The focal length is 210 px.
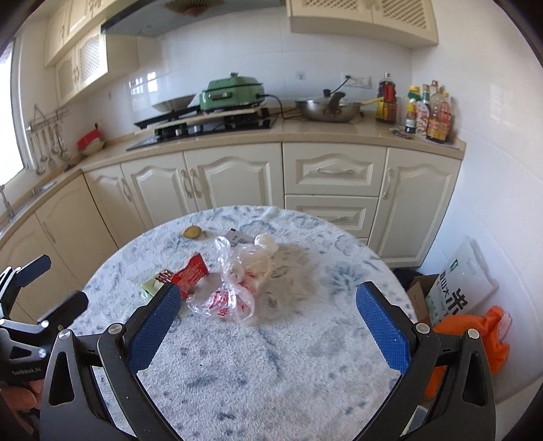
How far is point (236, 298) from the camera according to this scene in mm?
242

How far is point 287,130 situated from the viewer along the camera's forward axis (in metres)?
0.71

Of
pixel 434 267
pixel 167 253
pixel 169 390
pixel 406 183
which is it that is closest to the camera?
pixel 169 390

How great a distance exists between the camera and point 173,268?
0.32 meters

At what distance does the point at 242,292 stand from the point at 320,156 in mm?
613

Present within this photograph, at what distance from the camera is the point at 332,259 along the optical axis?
12.45 inches

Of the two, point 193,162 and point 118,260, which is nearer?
point 118,260

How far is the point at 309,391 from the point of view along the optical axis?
16.2 cm

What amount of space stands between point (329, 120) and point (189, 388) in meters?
0.94

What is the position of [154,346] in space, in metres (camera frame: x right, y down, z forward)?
(-0.050, 0.054, 0.068)

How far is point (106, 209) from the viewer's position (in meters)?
1.02

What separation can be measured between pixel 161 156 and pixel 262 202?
478 millimetres

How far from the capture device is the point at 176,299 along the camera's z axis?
9.9cm

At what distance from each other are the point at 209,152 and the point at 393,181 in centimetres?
72.8

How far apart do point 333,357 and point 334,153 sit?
0.67 metres

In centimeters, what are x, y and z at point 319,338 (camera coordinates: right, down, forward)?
(5.7, 13.7, 21.5)

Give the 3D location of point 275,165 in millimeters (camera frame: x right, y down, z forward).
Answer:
(15, -202, 762)

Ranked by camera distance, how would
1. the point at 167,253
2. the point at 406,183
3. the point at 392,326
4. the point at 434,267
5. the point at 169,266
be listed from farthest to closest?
the point at 434,267, the point at 406,183, the point at 167,253, the point at 169,266, the point at 392,326

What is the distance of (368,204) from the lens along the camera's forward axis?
810 mm

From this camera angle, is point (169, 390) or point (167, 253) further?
point (167, 253)

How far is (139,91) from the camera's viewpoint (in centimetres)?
107.4

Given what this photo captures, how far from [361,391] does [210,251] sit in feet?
1.01
